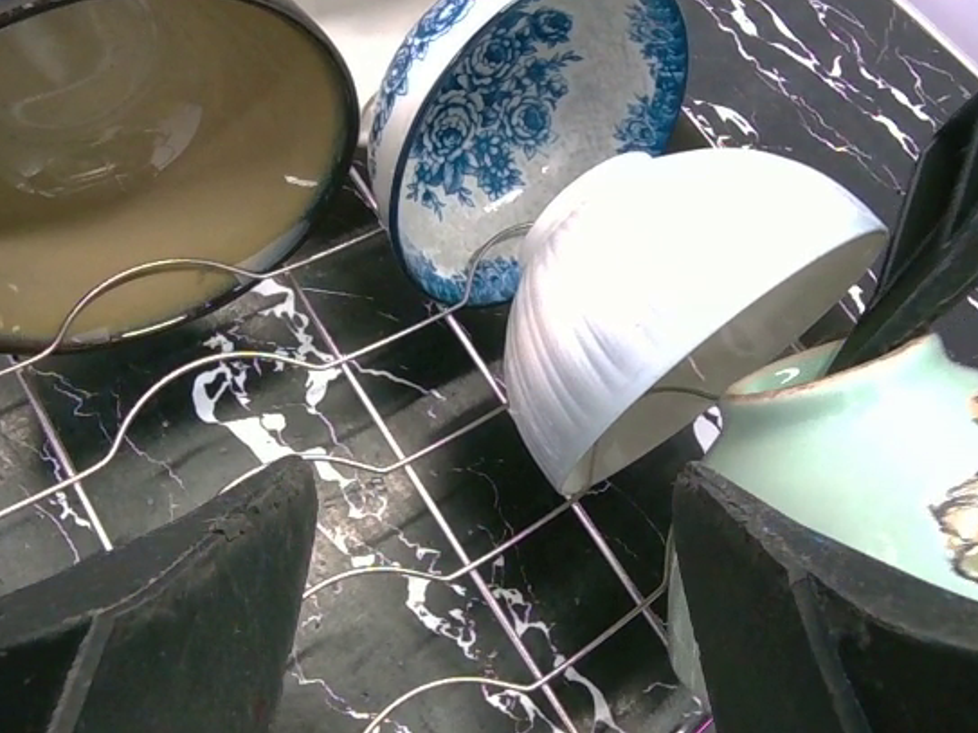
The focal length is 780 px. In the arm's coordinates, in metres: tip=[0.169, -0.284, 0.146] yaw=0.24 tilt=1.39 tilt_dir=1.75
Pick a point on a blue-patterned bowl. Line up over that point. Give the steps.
Blue-patterned bowl: at (512, 116)
Where the gripper would land: (379, 620)
Gap right in the image ≈ 0.025 m
Gap up in the image ≈ 0.170 m
Image right, in the arm's axes = (cos(yaw), sin(yaw)) = (cos(0.24), sin(0.24)) = (0.971, 0.238)
Image up, in the arm's axes = (-sin(yaw), cos(yaw)) = (-0.238, 0.971)
Move = gap right × image right + gap up × image up = 0.025 × (0.971, 0.238) + 0.170 × (-0.238, 0.971) = (-0.016, 0.171) m
Target = tip + move = (0.169, -0.284) + (-0.016, 0.171) = (0.153, -0.113) m
Length of the move = √((-0.016)² + 0.171²) = 0.172 m
Lined up before moving (within 0.02 m)? 0.172 ≥ 0.02, so no
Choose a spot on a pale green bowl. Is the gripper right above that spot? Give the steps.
Pale green bowl: at (908, 467)
Where the gripper would land: (379, 620)
Gap right in the image ≈ 0.082 m
Gap up in the image ≈ 0.004 m
Image right, in the arm's axes = (cos(yaw), sin(yaw)) = (cos(0.24), sin(0.24)) = (0.971, 0.238)
Image up, in the arm's axes = (-sin(yaw), cos(yaw)) = (-0.238, 0.971)
Move = gap right × image right + gap up × image up = 0.082 × (0.971, 0.238) + 0.004 × (-0.238, 0.971) = (0.079, 0.023) m
Target = tip + move = (0.169, -0.284) + (0.079, 0.023) = (0.248, -0.261) m
Length of the move = √(0.079² + 0.023²) = 0.082 m
Lined up (within 0.02 m)? 0.082 ≥ 0.02, so no
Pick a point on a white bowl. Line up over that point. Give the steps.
White bowl: at (674, 289)
Where the gripper would land: (379, 620)
Gap right in the image ≈ 0.043 m
Gap up in the image ≈ 0.050 m
Image right, in the arm's axes = (cos(yaw), sin(yaw)) = (cos(0.24), sin(0.24)) = (0.971, 0.238)
Image up, in the arm's axes = (-sin(yaw), cos(yaw)) = (-0.238, 0.971)
Move = gap right × image right + gap up × image up = 0.043 × (0.971, 0.238) + 0.050 × (-0.238, 0.971) = (0.030, 0.059) m
Target = tip + move = (0.169, -0.284) + (0.030, 0.059) = (0.199, -0.225) m
Length of the move = √(0.030² + 0.059²) = 0.066 m
Lined up before moving (within 0.02 m)? 0.066 ≥ 0.02, so no
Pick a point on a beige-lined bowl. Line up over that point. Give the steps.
Beige-lined bowl: at (78, 162)
Where the gripper would land: (379, 620)
Gap right in the image ≈ -0.104 m
Gap up in the image ≈ 0.101 m
Image right, in the arm's axes = (cos(yaw), sin(yaw)) = (cos(0.24), sin(0.24)) = (0.971, 0.238)
Image up, in the arm's axes = (-sin(yaw), cos(yaw)) = (-0.238, 0.971)
Move = gap right × image right + gap up × image up = -0.104 × (0.971, 0.238) + 0.101 × (-0.238, 0.971) = (-0.125, 0.073) m
Target = tip + move = (0.169, -0.284) + (-0.125, 0.073) = (0.044, -0.211) m
Length of the move = √((-0.125)² + 0.073²) = 0.145 m
Lined up before moving (within 0.02 m)? 0.145 ≥ 0.02, so no
